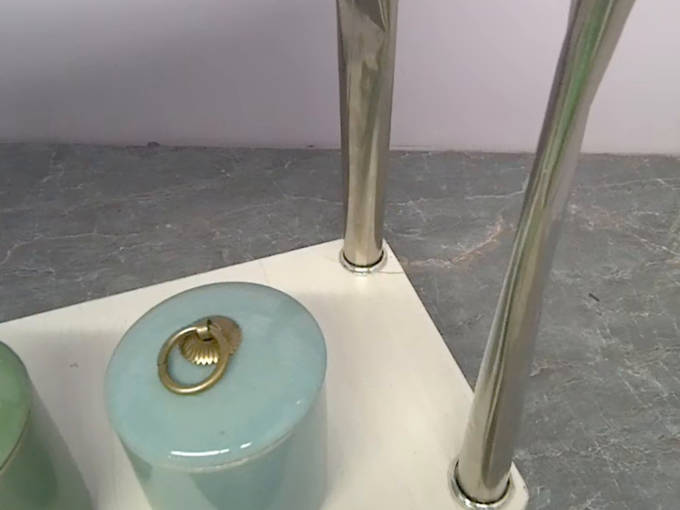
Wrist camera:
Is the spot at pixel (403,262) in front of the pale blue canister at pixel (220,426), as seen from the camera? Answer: No
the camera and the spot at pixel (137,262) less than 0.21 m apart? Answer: No
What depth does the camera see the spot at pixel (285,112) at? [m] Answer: 0.597
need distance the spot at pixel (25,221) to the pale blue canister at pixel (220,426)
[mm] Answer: 394
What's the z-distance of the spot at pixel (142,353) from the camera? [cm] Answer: 23.0
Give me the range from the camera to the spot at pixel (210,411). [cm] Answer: 21.1
